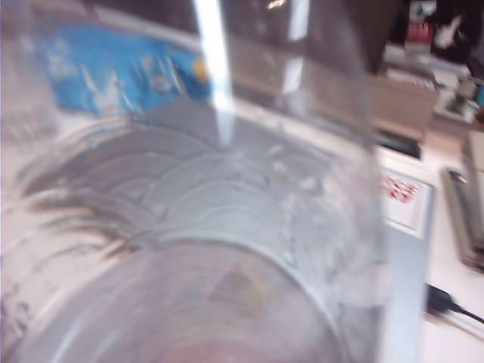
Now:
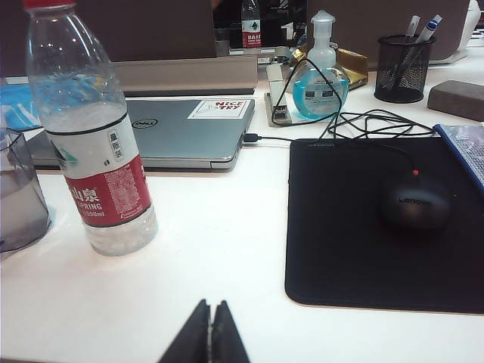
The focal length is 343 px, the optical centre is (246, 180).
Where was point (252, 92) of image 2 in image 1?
[417, 152]
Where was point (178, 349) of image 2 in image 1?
on the gripper
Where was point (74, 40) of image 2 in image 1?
out of view
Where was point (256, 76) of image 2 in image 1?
[428, 123]
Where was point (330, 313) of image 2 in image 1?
out of view
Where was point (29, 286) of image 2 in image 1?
out of view
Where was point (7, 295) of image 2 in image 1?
out of view
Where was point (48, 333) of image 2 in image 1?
out of view
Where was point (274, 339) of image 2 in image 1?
out of view
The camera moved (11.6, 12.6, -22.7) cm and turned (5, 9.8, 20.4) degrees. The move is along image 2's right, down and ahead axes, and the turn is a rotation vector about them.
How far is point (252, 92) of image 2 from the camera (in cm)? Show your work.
Same point in image 1: (417, 152)
Lens distortion: small
With the camera's turn undone = (417, 152) rotated by (-5, -9.8, -20.4) degrees = (335, 138)
Parallax in x = 335 − 252 = 83 px
Pixels from centre = 335 − 246 = 89 px
Depth = (focal length × move right − pixels from centre × move ahead) / parallax = (343 × 11.6 − 89 × (-22.7)) / 83 = (3978.8 − (-2020.3)) / 83 = 5999.1 / 83 = 72.3 cm
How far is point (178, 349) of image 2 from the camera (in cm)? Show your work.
Same point in image 1: it moves with the camera, so can't triangulate
Depth ≈ 7.1 cm
